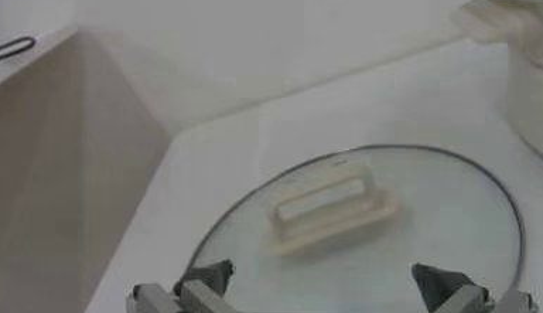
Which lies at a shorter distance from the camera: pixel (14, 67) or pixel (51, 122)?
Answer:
Pixel (14, 67).
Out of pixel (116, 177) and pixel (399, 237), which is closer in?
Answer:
Pixel (399, 237).
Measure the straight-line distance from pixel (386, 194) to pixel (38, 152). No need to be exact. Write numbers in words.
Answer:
Sixty-three centimetres.
